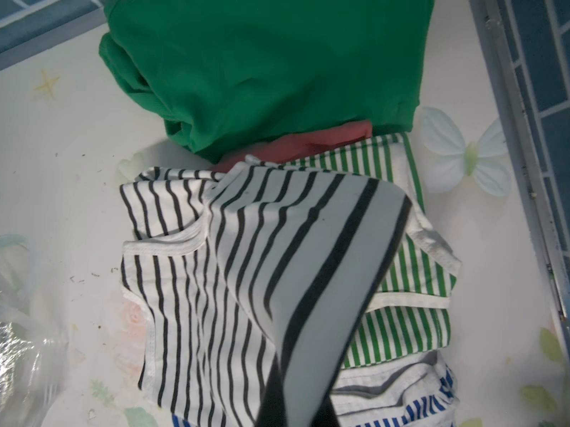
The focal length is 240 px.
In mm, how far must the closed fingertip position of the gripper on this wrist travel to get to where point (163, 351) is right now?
196

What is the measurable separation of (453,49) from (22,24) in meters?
0.480

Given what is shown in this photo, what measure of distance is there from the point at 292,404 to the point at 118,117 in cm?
33.3

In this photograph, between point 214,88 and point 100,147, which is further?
point 100,147

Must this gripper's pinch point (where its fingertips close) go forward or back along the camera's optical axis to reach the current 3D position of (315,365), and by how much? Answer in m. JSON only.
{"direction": "back", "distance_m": 0.021}

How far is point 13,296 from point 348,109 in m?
0.449

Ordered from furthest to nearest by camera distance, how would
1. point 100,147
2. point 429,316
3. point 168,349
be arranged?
point 100,147 > point 168,349 > point 429,316

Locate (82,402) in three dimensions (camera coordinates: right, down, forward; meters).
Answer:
(-0.252, 0.219, 0.302)

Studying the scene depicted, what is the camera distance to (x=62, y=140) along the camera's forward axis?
29.6cm

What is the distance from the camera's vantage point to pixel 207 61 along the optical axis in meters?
0.250

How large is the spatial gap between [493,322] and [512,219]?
105 mm

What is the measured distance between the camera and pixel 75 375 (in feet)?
0.991

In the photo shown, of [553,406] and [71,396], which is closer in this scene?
[553,406]

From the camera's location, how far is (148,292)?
0.747 ft

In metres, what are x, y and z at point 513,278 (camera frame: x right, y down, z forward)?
(0.244, 0.065, 0.244)

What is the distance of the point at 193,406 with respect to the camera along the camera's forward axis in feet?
0.708

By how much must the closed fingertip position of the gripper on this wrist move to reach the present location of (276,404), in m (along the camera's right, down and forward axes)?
(-0.006, -0.004, -0.029)

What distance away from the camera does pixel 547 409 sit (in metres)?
0.244

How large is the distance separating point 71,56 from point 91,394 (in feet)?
1.245

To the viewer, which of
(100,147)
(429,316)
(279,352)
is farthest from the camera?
(100,147)

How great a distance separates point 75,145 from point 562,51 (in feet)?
1.739

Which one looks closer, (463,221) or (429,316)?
(429,316)

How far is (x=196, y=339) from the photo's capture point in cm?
22.0

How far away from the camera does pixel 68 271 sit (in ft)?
0.982

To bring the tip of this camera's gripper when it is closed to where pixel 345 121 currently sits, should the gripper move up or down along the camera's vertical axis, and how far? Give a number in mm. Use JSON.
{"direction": "up", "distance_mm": 137}

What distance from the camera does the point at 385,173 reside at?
0.207 m

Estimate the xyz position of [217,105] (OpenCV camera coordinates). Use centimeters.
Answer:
(-6.7, -10.0, 24.5)
